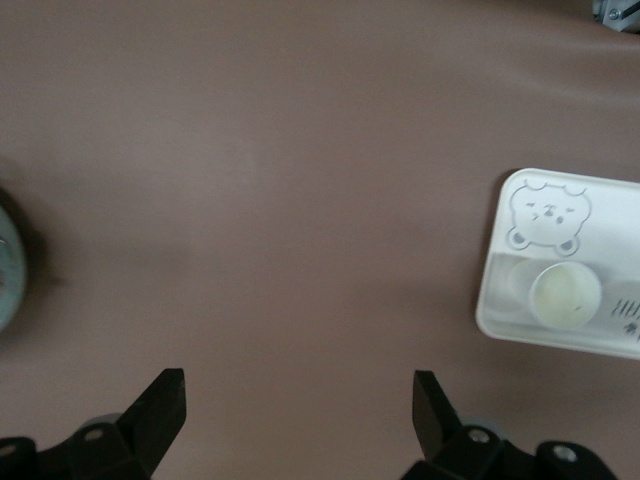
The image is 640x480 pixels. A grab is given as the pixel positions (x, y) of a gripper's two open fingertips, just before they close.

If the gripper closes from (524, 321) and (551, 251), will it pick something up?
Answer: Yes

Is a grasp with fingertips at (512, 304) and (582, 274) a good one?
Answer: No

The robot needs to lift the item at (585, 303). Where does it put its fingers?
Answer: [[534, 323], [570, 255]]

